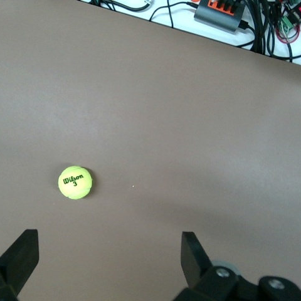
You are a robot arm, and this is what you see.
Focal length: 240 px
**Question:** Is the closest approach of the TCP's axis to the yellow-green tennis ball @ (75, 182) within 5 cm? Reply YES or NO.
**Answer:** NO

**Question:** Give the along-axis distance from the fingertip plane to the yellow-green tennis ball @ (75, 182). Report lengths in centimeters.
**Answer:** 31.9

